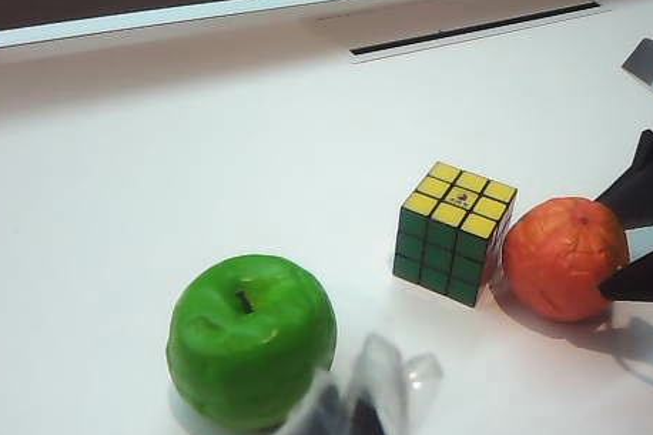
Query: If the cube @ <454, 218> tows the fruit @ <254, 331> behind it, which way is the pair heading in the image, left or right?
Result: right
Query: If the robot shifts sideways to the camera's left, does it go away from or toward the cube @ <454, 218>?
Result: away from
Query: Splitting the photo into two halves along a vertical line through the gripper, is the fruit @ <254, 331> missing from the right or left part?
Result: right
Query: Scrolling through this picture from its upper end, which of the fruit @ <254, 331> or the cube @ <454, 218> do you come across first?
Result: the cube
